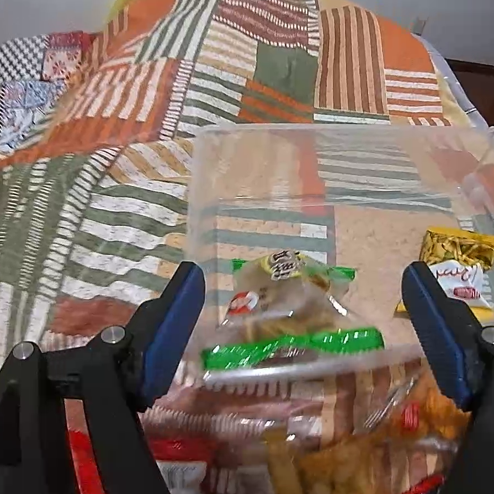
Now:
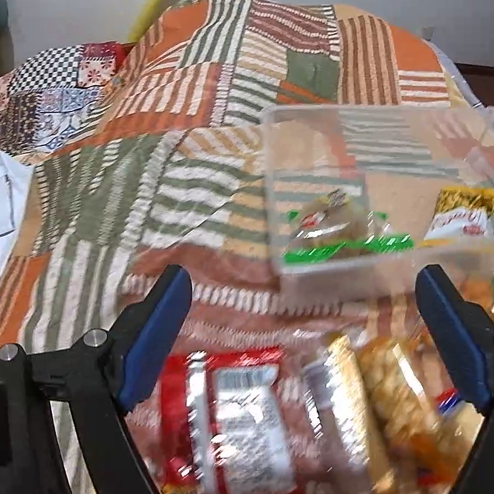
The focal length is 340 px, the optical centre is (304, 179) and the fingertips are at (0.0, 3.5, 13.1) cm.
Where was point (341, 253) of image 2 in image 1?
[278, 357]
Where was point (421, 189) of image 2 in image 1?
[404, 228]
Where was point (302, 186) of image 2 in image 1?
[252, 224]
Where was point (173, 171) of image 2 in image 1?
[100, 202]
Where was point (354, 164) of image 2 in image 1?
[323, 193]
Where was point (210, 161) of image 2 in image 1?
[144, 188]
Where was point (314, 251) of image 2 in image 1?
[243, 348]
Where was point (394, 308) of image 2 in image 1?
[359, 389]
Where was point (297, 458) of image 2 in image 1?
out of view
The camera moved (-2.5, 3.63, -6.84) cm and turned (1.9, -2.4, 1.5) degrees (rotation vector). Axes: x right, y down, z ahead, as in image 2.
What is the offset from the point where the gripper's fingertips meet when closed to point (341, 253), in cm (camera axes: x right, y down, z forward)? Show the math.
Match in image 1: (278, 357)
Lens distortion: too large to triangulate
Depth by eye ≈ 19.7 cm
Right of the camera = (x - centre x) · depth / focal length = (341 - 304) · 19.7 / 340 = 2.1 cm
Down from the camera = (y - centre y) · depth / focal length = (253 - 179) · 19.7 / 340 = 4.3 cm
Offset = (right, down, depth) - fingertips = (2.1, 4.3, 19.7) - (0.0, 3.5, 13.1) = (2.1, 0.8, 6.6) cm
Would the fingertips close on that exact spot? no
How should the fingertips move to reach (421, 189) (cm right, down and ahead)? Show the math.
Match in image 1: (404, 228)
Lens distortion: small
Without the rotation = (404, 228) rotated by (-1.9, 2.4, -1.5) degrees = (422, 237)
Shift in y = 237 - 189 = 48 px
Pixels from centre = 237 - 179 = 58 px
Depth = (focal length · move down - pixels from centre · move ahead) / shift = (340 · 3.63 - 58 · (-6.84)) / 48 = (1234.2 - (-396.72)) / 48 = 1630.92 / 48 = 34.0 cm
Right of the camera ≈ 12.2 cm
Down from the camera ≈ 1.0 cm
Offset = (right, down, depth) - fingertips = (12.2, 1.0, 34.0) - (0.0, 3.5, 13.1) = (12.2, -2.5, 20.9) cm
Would the fingertips close on that exact spot? no
